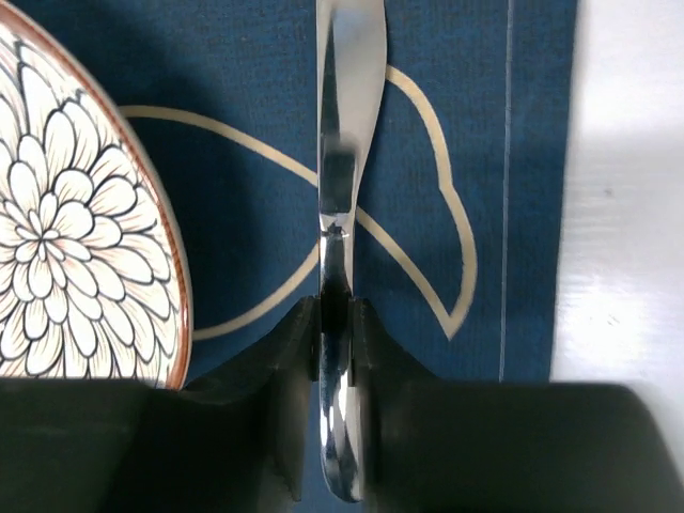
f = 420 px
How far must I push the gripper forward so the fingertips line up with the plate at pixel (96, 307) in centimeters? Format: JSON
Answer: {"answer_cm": 2.7}
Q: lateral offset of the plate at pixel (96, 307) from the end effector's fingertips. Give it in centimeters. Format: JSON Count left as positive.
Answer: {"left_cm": 11.7}
